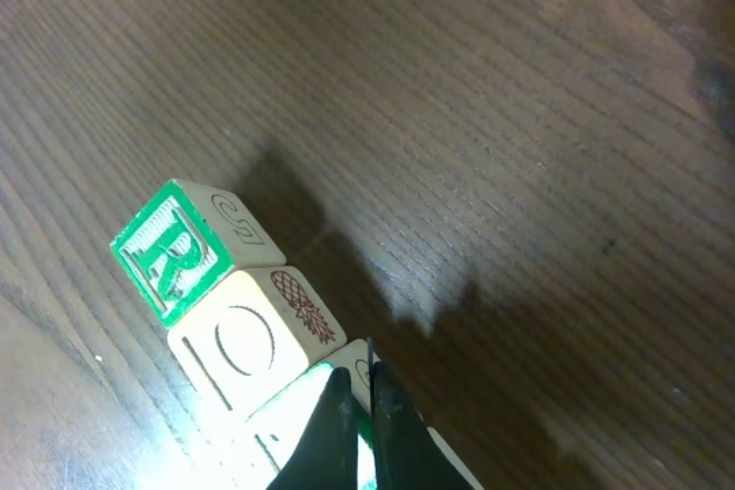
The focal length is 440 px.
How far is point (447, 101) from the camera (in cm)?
12.4
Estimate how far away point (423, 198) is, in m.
0.125
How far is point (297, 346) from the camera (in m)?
0.103
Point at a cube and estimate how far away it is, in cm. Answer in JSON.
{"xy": [195, 237], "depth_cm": 11.2}
